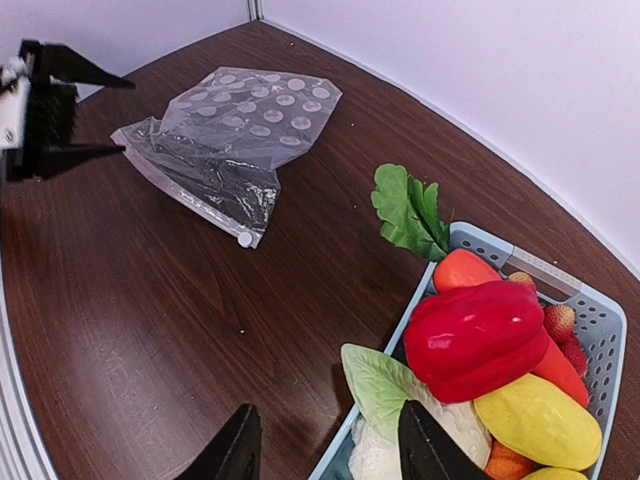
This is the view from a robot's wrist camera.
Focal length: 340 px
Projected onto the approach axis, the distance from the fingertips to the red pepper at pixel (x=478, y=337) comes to 7.5 centimetres.
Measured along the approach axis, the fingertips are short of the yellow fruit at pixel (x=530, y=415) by 5.0 centimetres.
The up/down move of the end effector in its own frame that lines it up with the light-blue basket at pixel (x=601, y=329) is 9.6 centimetres down.
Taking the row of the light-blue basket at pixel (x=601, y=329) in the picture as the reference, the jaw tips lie below it.
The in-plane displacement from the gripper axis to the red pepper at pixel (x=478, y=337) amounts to 8.6 centimetres right and 3.5 centimetres down.
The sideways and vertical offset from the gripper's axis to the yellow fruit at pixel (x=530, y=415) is 13.3 centimetres right and 9.0 centimetres down.
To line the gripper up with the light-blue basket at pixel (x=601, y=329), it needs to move 27.1 centimetres right.
